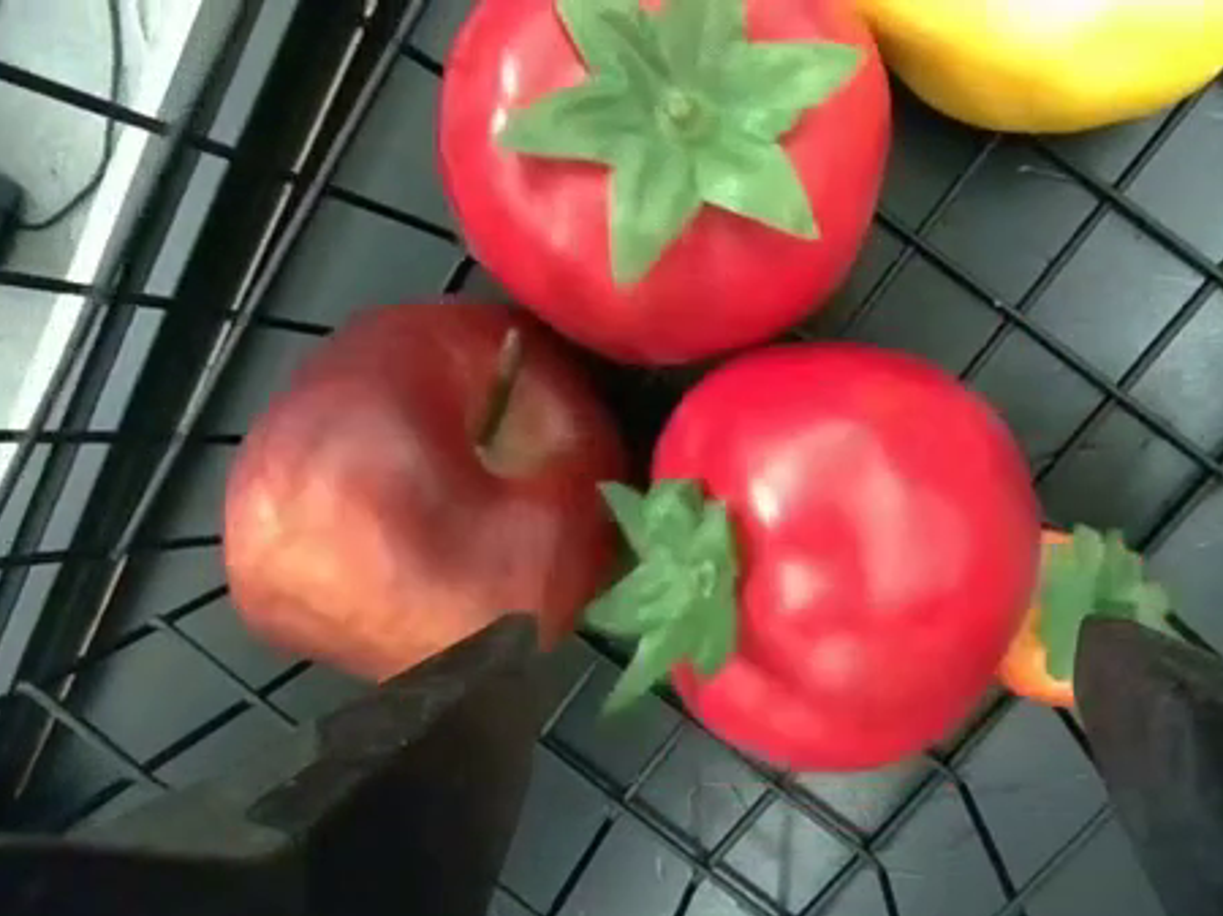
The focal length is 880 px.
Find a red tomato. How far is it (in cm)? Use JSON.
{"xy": [846, 558], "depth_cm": 12.0}
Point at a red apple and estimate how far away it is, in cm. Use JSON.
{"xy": [411, 517], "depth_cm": 13.3}
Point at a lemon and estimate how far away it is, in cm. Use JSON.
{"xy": [1055, 53], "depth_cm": 13.2}
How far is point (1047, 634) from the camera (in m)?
0.153
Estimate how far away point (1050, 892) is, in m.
0.196
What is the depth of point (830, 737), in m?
0.131
